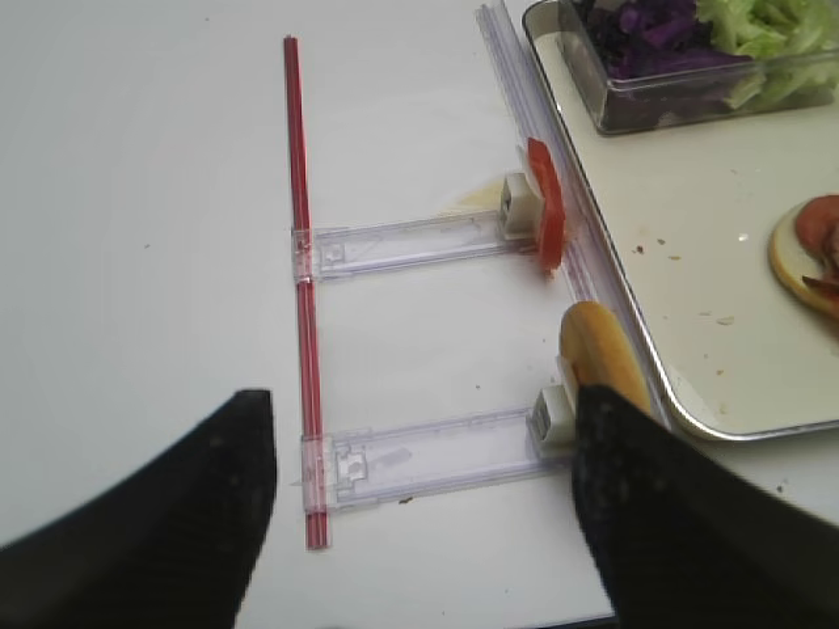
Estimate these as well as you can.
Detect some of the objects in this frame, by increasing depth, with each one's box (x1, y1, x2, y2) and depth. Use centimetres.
- red rod: [284, 37, 329, 550], 31.8 cm
- beige tray: [523, 1, 839, 440], 41.5 cm
- clear plastic container: [557, 0, 839, 135], 44.0 cm
- green lettuce: [697, 0, 839, 110], 46.3 cm
- purple cabbage: [577, 0, 751, 79], 46.6 cm

